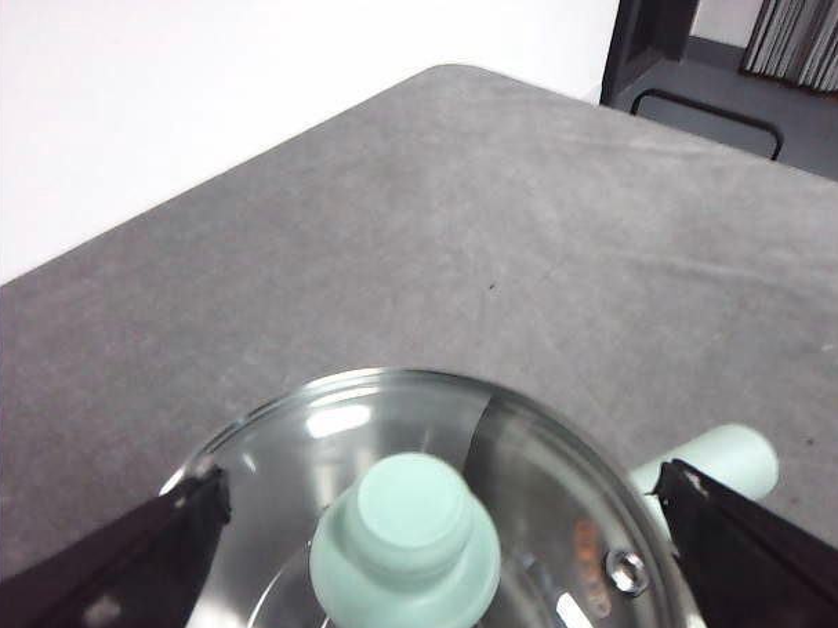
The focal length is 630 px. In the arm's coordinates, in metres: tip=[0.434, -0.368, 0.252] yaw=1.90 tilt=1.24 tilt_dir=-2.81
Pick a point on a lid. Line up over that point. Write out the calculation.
Lid: pixel (587, 592)
Spot straight below the gripper: (450, 605)
Gap right in the image ≈ 0.040 m
Gap up in the image ≈ 0.018 m
Image right, in the arm's axes = (cos(yaw), sin(yaw)) = (cos(1.90), sin(1.90)) = (-0.323, 0.946)
Image up, in the arm's axes = (-sin(yaw), cos(yaw)) = (-0.946, -0.323)
Move = gap right · image right + gap up · image up = 0.040 · (-0.323, 0.946) + 0.018 · (-0.946, -0.323) = (-0.030, 0.032) m
New position = tip + move = (0.434, -0.368) + (-0.030, 0.032) = (0.404, -0.336) m
Length of the move = √((-0.030)² + 0.032²) = 0.044 m
Lined up to begin with (within 0.02 m)? 0.044 ≥ 0.02, so no
